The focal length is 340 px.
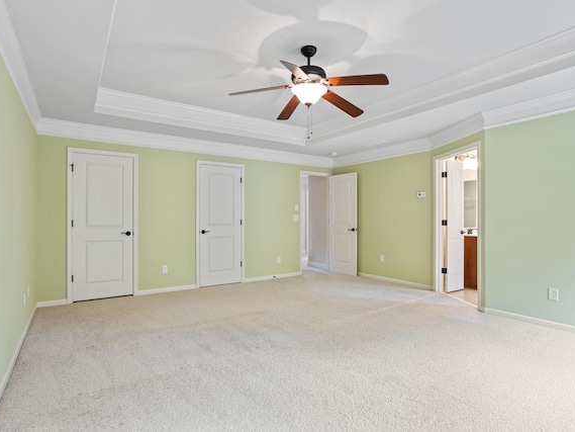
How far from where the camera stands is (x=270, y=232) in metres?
6.44

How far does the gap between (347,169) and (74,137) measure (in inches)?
188

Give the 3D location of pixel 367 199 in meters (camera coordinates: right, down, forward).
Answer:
(1.52, -0.31, 6.58)

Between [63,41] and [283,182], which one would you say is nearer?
[63,41]

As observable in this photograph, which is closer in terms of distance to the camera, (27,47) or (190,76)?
(27,47)

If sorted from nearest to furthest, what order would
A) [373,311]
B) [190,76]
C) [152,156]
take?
[190,76] → [373,311] → [152,156]

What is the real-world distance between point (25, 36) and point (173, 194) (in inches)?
122

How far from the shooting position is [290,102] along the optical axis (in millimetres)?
3259

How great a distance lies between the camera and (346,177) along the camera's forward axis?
683 cm

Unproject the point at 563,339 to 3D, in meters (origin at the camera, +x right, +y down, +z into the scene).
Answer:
(2.64, 1.18, 3.35)

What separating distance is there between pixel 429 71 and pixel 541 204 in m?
1.90

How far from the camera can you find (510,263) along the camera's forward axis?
4.05 m

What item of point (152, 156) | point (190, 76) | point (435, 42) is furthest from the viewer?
point (152, 156)

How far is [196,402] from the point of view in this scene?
7.11ft

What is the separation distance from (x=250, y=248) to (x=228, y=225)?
0.61 meters

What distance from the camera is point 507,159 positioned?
13.3 feet

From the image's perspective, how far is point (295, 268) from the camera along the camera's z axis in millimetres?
6794

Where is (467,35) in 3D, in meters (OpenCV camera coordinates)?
(1.46, -1.46, 2.81)

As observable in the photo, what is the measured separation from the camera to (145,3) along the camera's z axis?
7.78 feet

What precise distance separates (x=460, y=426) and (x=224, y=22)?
3.10 metres

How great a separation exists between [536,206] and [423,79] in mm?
1865

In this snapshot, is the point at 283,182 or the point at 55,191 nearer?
the point at 55,191

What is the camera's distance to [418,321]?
12.7 feet
